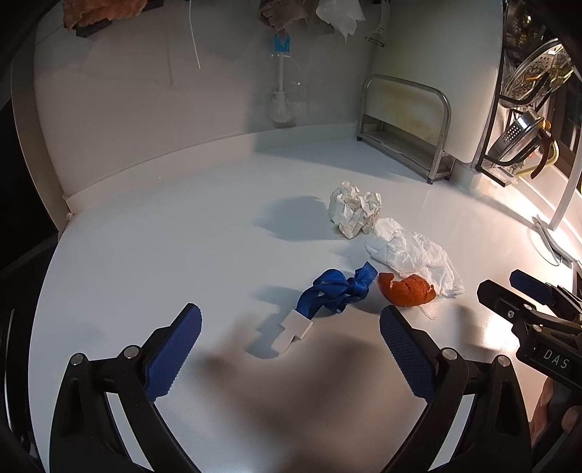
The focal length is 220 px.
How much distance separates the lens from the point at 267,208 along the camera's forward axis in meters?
0.272

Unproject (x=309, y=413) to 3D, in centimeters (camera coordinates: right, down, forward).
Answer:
(1.2, 11.3, 11.6)

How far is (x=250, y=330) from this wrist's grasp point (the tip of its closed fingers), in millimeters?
55

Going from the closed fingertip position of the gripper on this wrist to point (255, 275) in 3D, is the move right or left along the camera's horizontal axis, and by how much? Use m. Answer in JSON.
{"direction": "left", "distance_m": 0.032}

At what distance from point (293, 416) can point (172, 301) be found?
0.140 m

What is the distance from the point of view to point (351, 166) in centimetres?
36.3

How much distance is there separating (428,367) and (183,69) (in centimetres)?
44.5

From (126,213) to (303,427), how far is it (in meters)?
0.356

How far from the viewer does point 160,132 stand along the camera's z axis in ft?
1.004

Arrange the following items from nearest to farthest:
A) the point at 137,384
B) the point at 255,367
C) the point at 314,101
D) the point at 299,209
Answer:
1. the point at 137,384
2. the point at 255,367
3. the point at 299,209
4. the point at 314,101

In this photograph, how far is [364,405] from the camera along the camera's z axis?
0.386 ft

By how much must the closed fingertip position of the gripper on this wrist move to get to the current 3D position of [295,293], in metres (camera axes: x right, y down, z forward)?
(0.004, 0.008, 0.056)

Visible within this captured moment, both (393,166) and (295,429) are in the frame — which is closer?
(295,429)

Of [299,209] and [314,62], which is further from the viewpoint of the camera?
[314,62]

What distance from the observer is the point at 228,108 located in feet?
1.099

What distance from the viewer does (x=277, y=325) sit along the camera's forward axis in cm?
16.5

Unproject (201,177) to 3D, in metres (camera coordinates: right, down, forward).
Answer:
(-0.150, -0.111, 0.341)

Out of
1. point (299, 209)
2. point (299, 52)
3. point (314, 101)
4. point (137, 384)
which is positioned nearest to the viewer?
point (137, 384)

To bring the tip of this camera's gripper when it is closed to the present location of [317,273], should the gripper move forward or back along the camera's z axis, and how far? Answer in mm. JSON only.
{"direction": "forward", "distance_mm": 71}

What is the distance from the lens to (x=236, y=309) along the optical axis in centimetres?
17.5

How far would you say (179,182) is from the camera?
33.2 cm

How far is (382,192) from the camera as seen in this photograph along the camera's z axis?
30.4 centimetres

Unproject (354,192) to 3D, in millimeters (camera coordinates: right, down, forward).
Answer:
(66, -53, 223)

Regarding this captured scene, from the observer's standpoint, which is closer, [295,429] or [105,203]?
[295,429]

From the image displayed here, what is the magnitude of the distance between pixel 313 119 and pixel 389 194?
0.781ft

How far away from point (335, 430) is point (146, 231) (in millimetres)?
292

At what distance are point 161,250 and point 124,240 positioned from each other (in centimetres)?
7.5
